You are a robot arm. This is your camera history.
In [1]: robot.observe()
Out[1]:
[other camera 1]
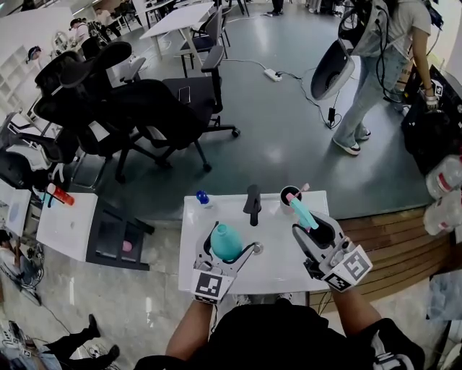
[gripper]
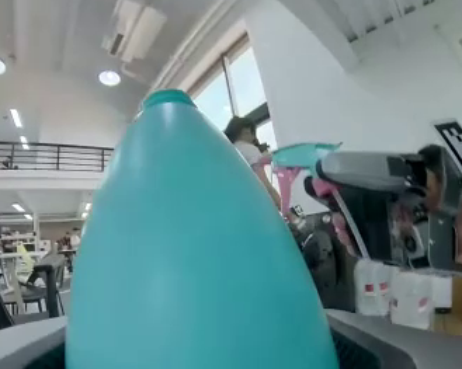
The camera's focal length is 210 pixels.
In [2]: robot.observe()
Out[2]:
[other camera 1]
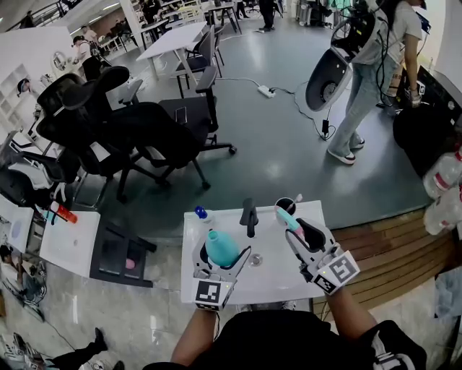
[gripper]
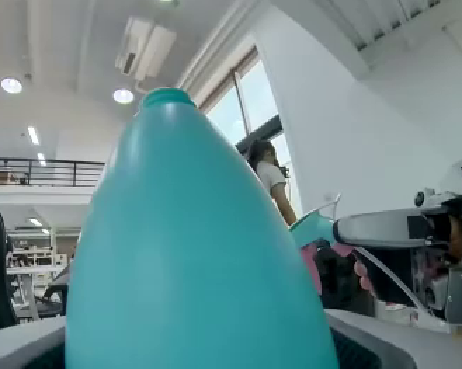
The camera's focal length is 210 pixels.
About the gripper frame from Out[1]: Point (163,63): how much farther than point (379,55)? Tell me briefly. My estimate is 3.03 m.
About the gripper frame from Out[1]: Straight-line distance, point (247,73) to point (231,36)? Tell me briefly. Estimated: 0.89 m.
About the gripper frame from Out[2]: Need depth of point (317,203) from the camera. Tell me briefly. It's about 2.54 m away.
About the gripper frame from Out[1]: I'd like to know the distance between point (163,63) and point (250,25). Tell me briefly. Approximately 2.63 m.
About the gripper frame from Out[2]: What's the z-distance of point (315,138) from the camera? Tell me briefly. 2.63 m, roughly.
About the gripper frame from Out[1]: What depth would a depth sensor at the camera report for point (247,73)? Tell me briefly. Estimated at 3.85 m.
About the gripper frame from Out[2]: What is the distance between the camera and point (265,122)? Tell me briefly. Roughly 3.53 m.
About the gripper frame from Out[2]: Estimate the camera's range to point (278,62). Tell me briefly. About 3.10 m from the camera.
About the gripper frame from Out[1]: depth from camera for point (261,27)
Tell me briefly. 3.13 m or so.
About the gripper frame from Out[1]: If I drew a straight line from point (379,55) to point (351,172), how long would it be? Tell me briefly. Somewhere around 2.68 m.
